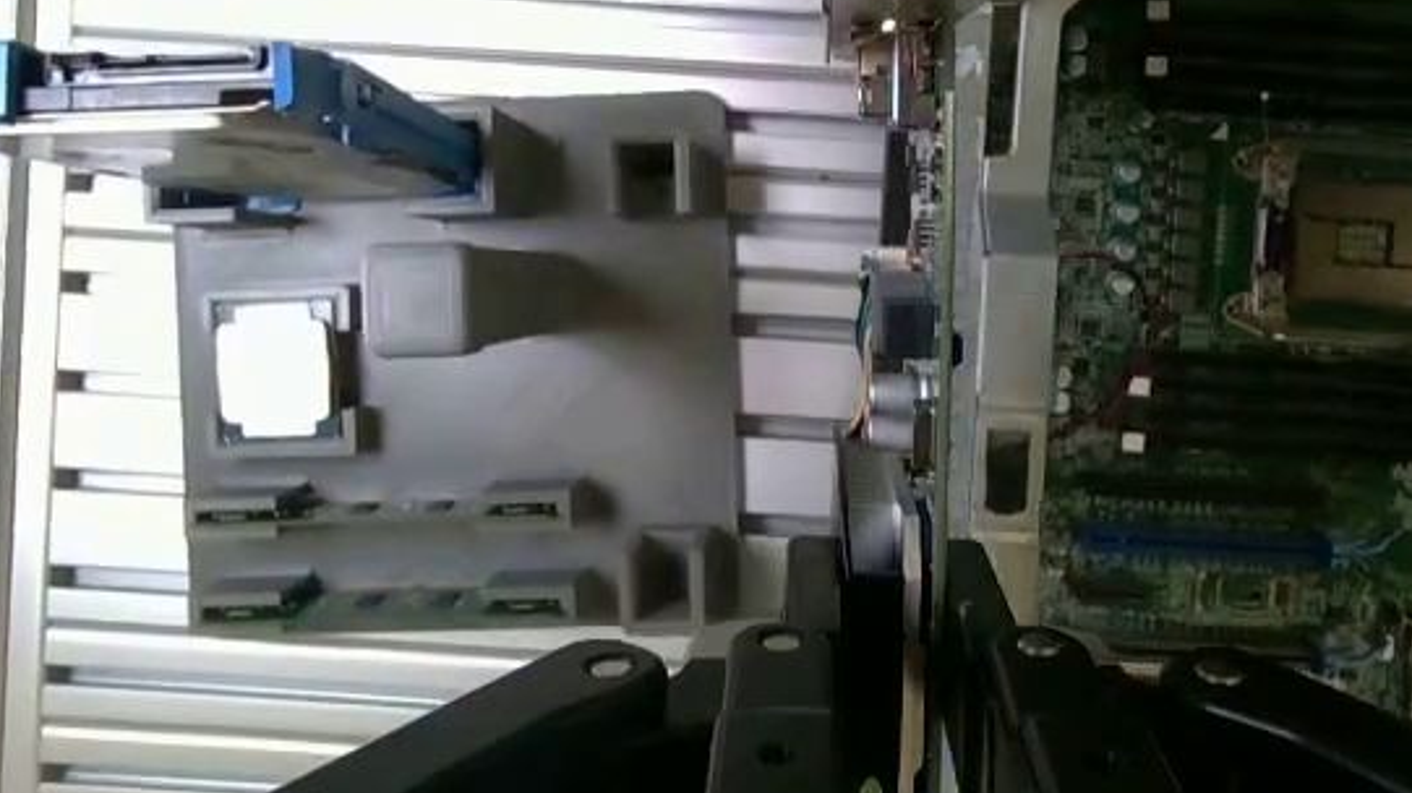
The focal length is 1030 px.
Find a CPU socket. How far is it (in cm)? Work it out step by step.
Location: (1358, 225)
Edges: (1350, 345), (1359, 150)
Apparent size = sqrt((1359 - 1350)^2 + (345 - 150)^2) = 195 px
Physical size: about 7.3 cm
Depth = focal length * physical size / apparent size = 1030 * 7.3 / 195 = 38.6 cm
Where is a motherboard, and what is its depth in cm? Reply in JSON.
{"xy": [1345, 447], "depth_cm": 38.3}
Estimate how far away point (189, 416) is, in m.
0.400
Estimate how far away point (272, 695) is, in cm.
41.3
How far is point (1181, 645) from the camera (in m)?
0.389
